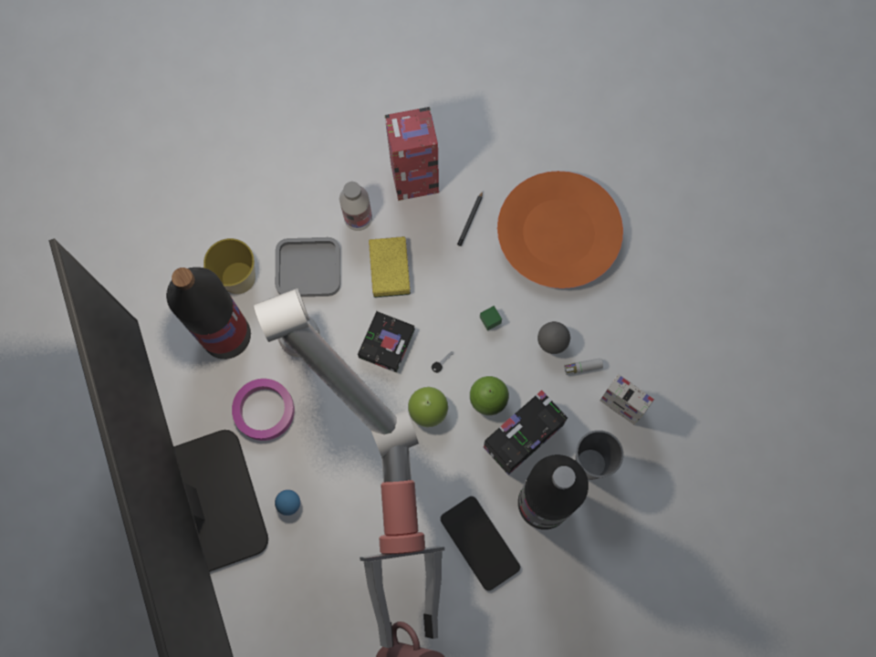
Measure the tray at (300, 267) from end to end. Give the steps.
Physical size: about 11.6 cm
Edges: (275, 267), (339, 267)
Size in pixels = 339 - 275 = 64 px
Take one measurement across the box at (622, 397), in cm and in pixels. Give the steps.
Physical size: about 7.0 cm
Edges: (608, 387), (644, 412)
Size in pixels = sqrt((644 - 608)^2 + (412 - 387)^2) = 44 px
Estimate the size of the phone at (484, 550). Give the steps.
Physical size: about 14.6 cm
Edges: (455, 505), (504, 581)
Size in pixels = sqrt((504 - 455)^2 + (581 - 505)^2) = 90 px
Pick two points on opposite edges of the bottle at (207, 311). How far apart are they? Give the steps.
Physical size: about 8.4 cm
Edges: (185, 327), (231, 296)
Size in pixels = sqrt((231 - 185)^2 + (327 - 296)^2) = 55 px
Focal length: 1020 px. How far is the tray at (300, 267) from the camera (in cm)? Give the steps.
Depth = focal length * physical size / size in pixels = 1020 * 11.6 / 64 = 184.9 cm
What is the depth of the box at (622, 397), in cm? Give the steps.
Depth = focal length * physical size / size in pixels = 1020 * 7.0 / 44 = 162.3 cm
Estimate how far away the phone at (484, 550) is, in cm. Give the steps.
Depth = focal length * physical size / size in pixels = 1020 * 14.6 / 90 = 165.5 cm
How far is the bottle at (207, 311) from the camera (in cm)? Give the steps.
Depth = focal length * physical size / size in pixels = 1020 * 8.4 / 55 = 155.8 cm
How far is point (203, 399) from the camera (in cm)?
175.9
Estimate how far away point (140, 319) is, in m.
1.800
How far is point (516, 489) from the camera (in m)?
1.710
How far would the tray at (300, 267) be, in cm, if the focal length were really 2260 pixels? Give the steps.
Depth = focal length * physical size / size in pixels = 2260 * 11.6 / 64 = 409.6 cm
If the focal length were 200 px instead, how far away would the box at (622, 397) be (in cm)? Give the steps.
Depth = focal length * physical size / size in pixels = 200 * 7.0 / 44 = 31.8 cm
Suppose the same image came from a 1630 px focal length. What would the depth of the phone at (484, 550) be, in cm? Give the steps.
Depth = focal length * physical size / size in pixels = 1630 * 14.6 / 90 = 264.4 cm
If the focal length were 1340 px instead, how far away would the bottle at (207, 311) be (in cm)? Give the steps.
Depth = focal length * physical size / size in pixels = 1340 * 8.4 / 55 = 204.7 cm
